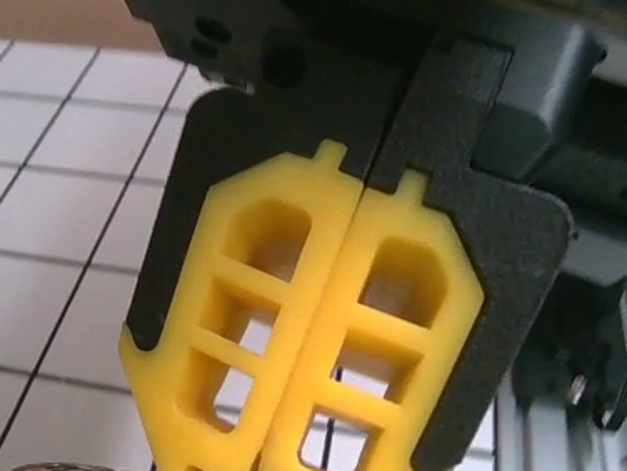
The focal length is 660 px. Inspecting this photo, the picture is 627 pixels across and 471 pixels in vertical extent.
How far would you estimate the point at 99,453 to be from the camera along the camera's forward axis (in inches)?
15.05

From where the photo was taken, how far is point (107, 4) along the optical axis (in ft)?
2.405

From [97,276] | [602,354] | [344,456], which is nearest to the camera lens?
[344,456]

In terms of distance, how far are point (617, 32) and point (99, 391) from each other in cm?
38.7

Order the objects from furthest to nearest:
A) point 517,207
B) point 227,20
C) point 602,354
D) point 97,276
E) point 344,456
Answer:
point 97,276
point 602,354
point 344,456
point 227,20
point 517,207

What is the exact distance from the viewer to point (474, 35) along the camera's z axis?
0.089m

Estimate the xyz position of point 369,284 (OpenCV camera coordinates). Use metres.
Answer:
(0.008, 0.007, 0.097)

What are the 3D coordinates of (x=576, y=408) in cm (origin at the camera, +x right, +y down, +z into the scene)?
(16.4, 10.9, 42.0)

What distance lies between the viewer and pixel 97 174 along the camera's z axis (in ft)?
1.842

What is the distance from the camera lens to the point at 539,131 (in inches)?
3.42

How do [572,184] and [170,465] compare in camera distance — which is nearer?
[170,465]

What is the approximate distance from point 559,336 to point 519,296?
1.285ft

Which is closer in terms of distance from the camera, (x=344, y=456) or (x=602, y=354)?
(x=344, y=456)

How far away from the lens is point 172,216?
0.093 meters

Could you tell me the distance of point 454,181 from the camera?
0.288 feet

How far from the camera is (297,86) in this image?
93 mm

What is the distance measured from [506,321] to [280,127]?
39 mm

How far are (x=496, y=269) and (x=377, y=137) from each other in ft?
0.076

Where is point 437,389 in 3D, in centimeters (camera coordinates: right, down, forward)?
(1.7, 2.1, 8.9)

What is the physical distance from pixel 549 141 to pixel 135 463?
0.355m

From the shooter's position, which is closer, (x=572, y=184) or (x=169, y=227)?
(x=169, y=227)

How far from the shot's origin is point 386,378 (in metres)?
0.101
